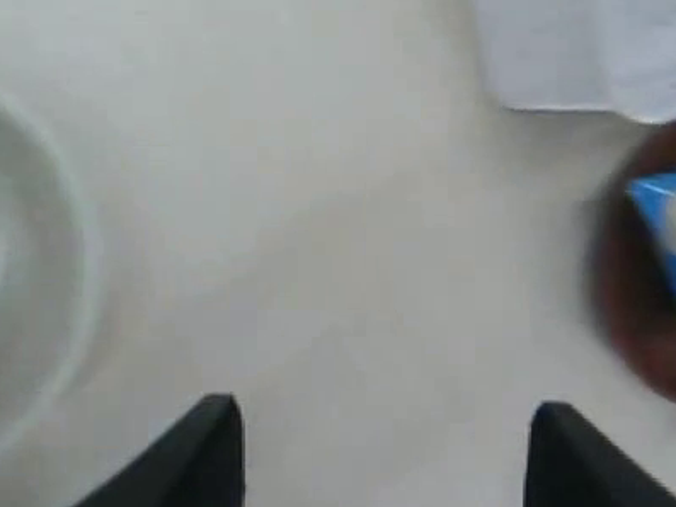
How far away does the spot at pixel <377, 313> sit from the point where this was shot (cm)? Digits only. 34.8
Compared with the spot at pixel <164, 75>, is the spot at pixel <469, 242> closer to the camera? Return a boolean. False
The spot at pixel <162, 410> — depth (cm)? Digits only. 32.0
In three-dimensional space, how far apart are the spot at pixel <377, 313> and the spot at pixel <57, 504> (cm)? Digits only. 14.0
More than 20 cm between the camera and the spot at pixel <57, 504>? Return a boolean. True
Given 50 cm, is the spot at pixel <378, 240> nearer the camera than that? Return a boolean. True
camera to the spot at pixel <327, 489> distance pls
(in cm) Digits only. 34.6
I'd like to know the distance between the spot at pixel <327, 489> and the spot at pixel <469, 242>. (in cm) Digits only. 11.9
